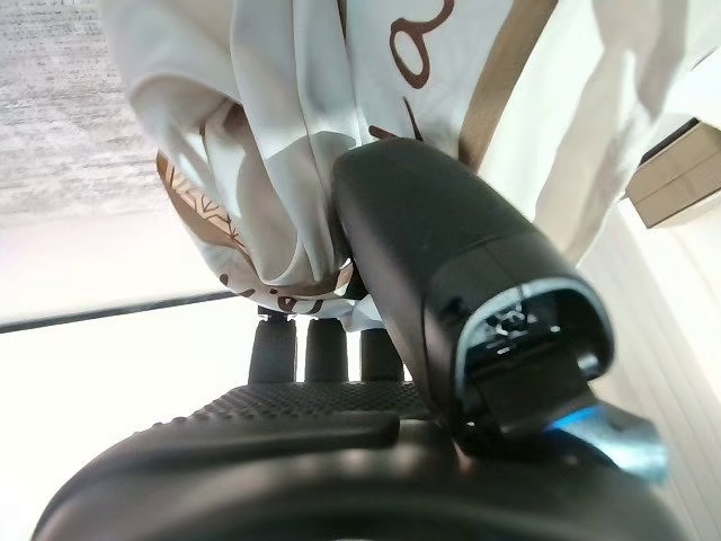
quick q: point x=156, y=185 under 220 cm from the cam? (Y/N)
Y.
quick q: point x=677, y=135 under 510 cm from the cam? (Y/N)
Y.
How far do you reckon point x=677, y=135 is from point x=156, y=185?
I get 290.3 cm.
